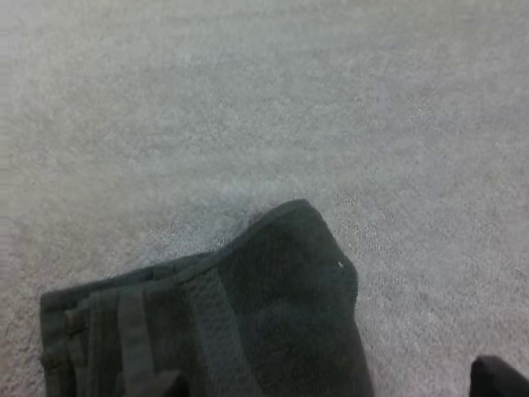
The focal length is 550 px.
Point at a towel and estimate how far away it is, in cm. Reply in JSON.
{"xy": [273, 305], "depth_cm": 35.5}
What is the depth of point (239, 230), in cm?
42.7
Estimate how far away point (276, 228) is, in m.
0.37
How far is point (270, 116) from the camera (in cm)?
46.5
